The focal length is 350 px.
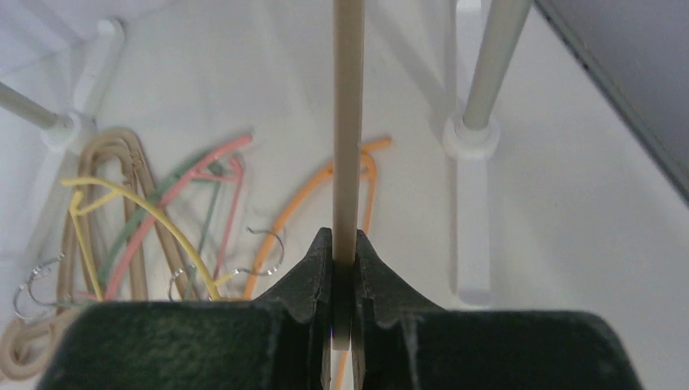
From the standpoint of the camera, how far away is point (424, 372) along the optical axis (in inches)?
1.19

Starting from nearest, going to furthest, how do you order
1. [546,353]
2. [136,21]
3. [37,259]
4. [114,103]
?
1. [546,353]
2. [37,259]
3. [114,103]
4. [136,21]

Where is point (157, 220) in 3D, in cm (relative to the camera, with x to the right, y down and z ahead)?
(-22.8, 3.0, 41.6)

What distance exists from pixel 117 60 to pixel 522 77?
562 mm

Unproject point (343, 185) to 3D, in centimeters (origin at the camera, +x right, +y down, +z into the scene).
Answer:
(-0.1, -0.3, 9.6)

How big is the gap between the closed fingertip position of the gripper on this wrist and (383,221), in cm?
22.9

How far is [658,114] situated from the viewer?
0.37 metres

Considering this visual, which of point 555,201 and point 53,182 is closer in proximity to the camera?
point 555,201

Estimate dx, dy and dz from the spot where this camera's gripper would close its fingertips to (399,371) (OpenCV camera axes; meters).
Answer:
(0.007, 0.000, -0.116)

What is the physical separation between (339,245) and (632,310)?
1.120ft

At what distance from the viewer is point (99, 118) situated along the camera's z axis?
0.49m

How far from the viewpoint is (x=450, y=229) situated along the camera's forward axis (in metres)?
0.36

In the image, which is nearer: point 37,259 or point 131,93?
point 37,259

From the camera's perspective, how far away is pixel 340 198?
0.320ft

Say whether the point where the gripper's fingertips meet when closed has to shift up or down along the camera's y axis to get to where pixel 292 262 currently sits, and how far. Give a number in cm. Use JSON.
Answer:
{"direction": "down", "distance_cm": 5.5}

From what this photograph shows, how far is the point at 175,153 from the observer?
17.58 inches

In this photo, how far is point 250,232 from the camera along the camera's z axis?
395mm

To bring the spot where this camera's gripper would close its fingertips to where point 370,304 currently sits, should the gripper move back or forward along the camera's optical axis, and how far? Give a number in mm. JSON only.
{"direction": "back", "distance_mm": 78}

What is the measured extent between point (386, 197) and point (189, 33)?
15.23 inches

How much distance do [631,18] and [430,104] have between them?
22.8 cm

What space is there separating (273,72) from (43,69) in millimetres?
387

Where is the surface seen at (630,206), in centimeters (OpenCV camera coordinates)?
(27.5, 1.1, 33.8)

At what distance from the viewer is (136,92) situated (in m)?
0.49

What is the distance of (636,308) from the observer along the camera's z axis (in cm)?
31.0

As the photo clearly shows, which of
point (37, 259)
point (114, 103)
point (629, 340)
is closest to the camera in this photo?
point (629, 340)

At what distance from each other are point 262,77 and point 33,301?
1.272 ft

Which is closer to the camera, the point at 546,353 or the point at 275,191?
the point at 546,353
